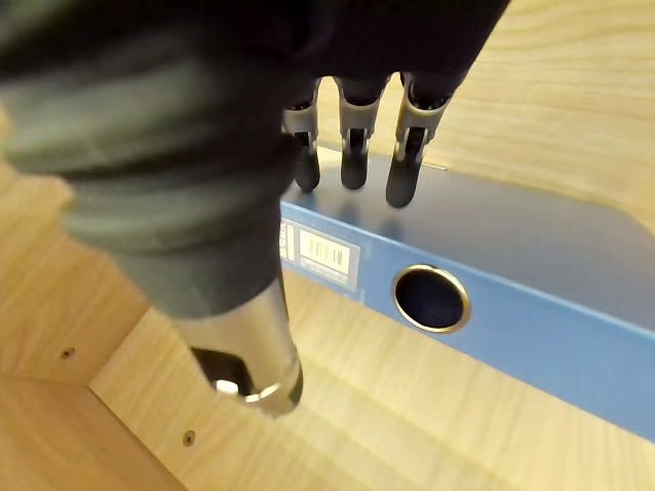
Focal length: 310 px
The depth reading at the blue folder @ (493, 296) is 0.134 m.
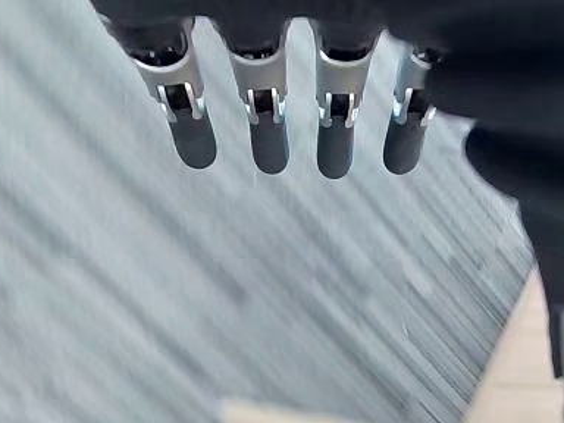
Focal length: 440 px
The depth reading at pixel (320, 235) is 0.793 m.
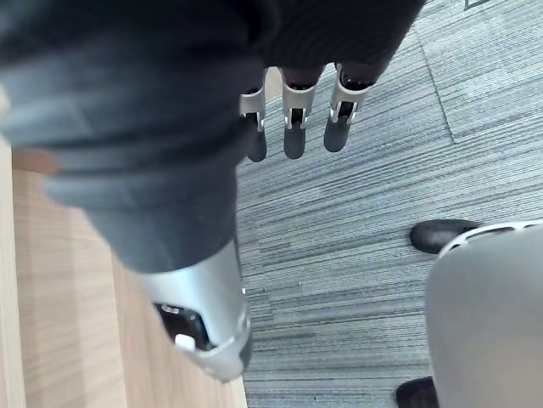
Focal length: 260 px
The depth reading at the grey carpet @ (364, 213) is 0.573 m.
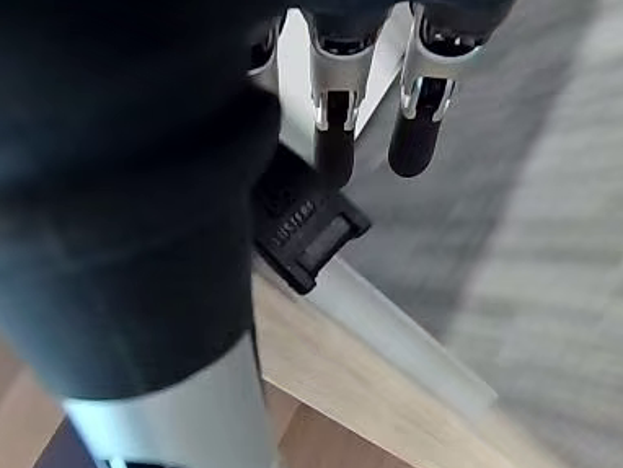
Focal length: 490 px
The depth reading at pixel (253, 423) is 0.066 m.
